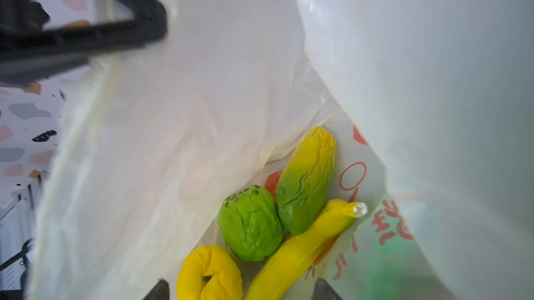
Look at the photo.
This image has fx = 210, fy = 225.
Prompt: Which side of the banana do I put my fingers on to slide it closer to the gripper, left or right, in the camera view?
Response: right

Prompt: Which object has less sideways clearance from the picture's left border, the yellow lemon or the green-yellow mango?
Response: the yellow lemon

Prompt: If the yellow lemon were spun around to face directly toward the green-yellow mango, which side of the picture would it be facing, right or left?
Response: right

